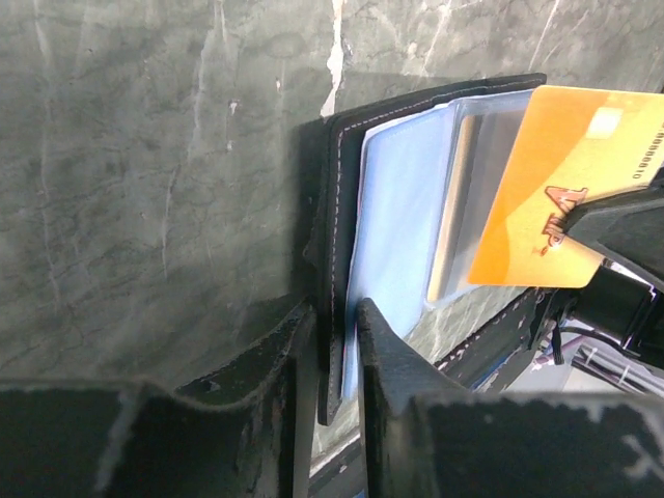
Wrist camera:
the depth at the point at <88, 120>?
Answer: ~8.5 centimetres
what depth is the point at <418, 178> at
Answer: ~15.1 centimetres
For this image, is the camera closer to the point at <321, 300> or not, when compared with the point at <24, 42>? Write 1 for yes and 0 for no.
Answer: 0
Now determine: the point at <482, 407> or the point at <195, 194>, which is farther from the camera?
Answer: the point at <195, 194>
